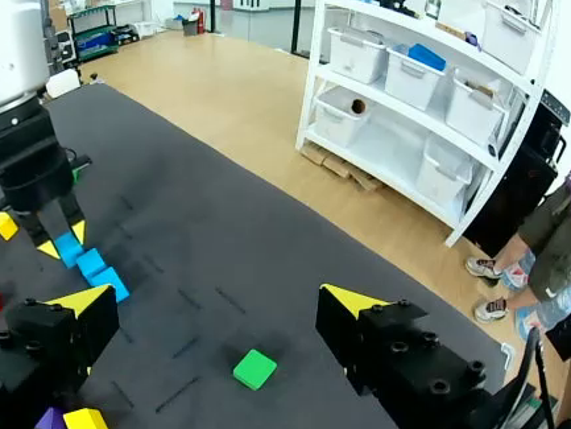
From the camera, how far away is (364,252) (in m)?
0.38

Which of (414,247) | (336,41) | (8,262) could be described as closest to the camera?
(8,262)

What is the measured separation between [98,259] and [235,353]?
190 mm

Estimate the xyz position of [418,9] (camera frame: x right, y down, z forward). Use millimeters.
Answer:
(838, -1099, 1134)

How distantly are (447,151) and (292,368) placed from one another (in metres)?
1.47

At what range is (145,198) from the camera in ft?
1.24

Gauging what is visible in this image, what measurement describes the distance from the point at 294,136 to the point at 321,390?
169.7 centimetres

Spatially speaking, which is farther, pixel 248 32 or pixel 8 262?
pixel 248 32

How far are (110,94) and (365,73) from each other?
1.13 meters

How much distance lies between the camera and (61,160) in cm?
17.1

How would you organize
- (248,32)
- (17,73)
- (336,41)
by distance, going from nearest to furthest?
(17,73)
(336,41)
(248,32)

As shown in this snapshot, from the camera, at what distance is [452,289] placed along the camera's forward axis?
3.911 ft

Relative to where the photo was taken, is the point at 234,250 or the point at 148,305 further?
the point at 234,250

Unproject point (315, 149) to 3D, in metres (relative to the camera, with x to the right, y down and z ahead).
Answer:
(0.192, -0.388, 1.666)

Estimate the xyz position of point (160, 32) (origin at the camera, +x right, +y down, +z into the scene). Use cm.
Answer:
(-173.6, -270.8, 317.0)

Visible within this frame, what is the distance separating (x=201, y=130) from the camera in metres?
1.71

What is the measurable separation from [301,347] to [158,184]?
31.5 cm

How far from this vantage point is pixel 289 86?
231.9 cm

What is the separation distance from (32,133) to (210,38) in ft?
12.44

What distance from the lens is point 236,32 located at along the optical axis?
124.20 inches

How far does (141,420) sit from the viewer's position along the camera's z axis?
0.632 feet

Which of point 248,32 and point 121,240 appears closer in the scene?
point 121,240

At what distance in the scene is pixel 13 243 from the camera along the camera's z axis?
0.27m
